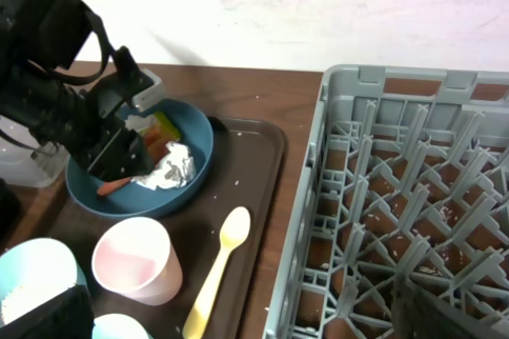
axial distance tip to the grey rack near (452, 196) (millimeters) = 275
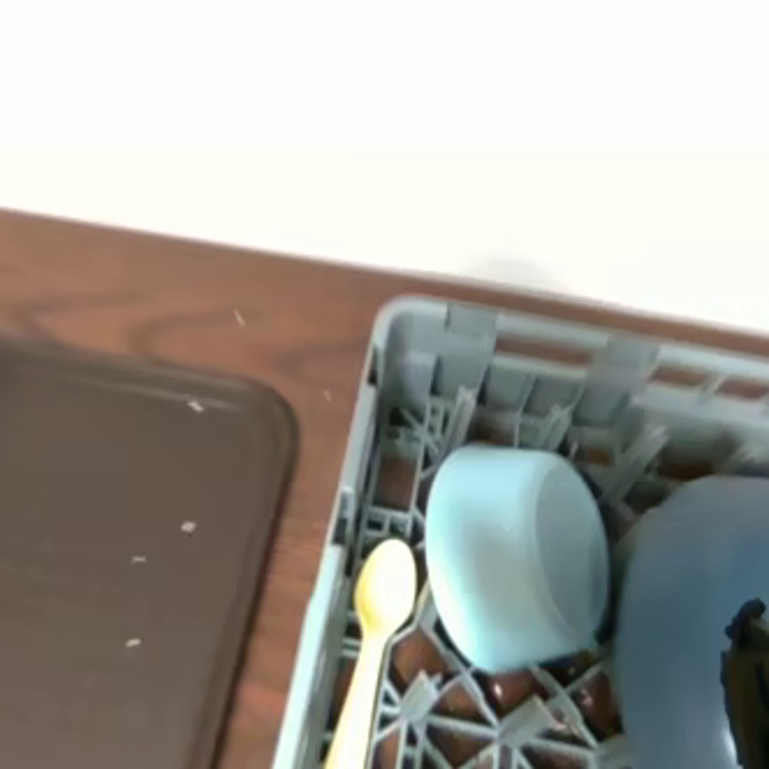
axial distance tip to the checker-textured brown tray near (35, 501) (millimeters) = 336
